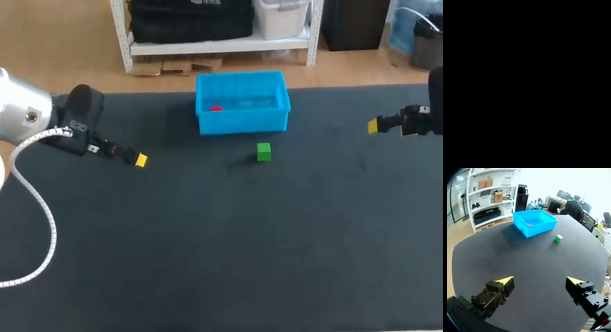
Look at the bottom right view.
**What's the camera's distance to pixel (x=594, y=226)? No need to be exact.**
33 centimeters

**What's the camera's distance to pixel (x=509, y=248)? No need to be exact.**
30 centimeters

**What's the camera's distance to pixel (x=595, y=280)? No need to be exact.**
22 centimeters

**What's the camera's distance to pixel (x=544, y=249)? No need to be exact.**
32 centimeters

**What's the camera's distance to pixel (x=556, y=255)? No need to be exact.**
30 centimeters

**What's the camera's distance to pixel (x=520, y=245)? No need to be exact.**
31 centimeters

